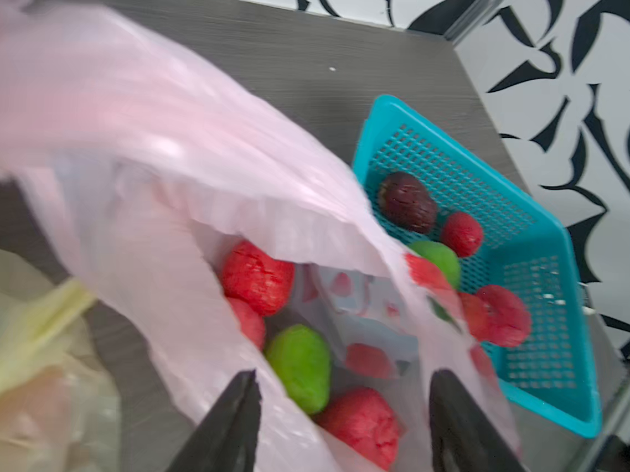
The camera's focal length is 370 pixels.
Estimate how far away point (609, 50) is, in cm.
67.8
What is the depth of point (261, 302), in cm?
30.2
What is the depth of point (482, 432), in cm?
7.2
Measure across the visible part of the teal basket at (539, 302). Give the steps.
Real span ≈ 40.5 cm
Edge pixels: (379, 97), (599, 400)
Apparent span = √((599 − 379)² + (400 − 97)²) = 374 px
